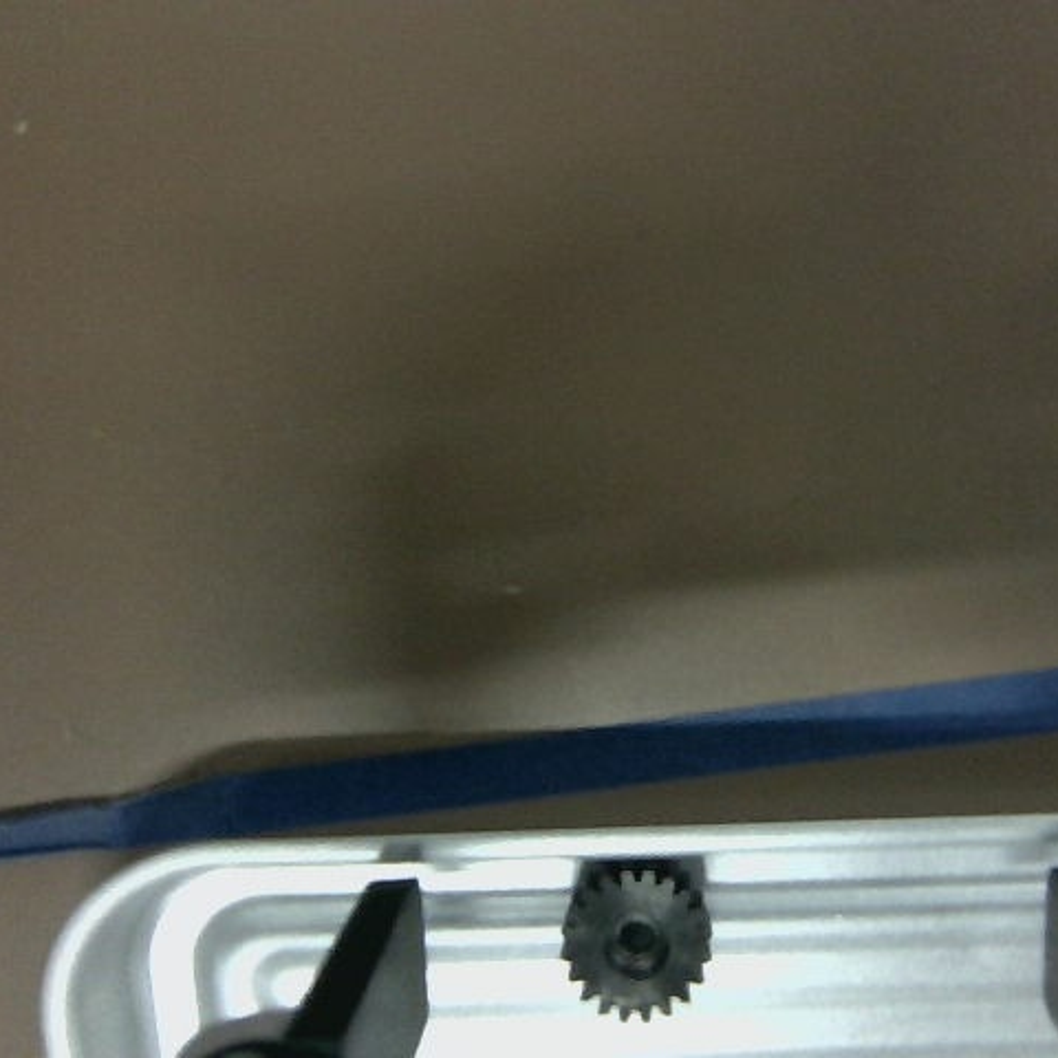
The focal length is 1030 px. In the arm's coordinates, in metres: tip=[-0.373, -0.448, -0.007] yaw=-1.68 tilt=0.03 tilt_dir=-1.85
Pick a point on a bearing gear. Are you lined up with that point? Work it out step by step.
Bearing gear: pixel (635, 924)
Where the gripper would land: (727, 898)
Offset right in the image ≈ -0.014 m
Offset up in the image ≈ 0.001 m
Image right, in the arm's axes = (cos(yaw), sin(yaw)) = (cos(-1.68), sin(-1.68)) = (-0.109, -0.994)
Image up, in the arm's axes = (-sin(yaw), cos(yaw)) = (0.994, -0.109)
Move = offset right · image right + offset up · image up = -0.014 · (-0.109, -0.994) + 0.001 · (0.994, -0.109) = (0.003, 0.014) m
Target = tip + move = (-0.373, -0.448) + (0.003, 0.014) = (-0.370, -0.434) m
Distance to move = √(0.003² + 0.014²) = 0.014 m
Lined up (within 0.02 m)? 0.014 < 0.02, so yes
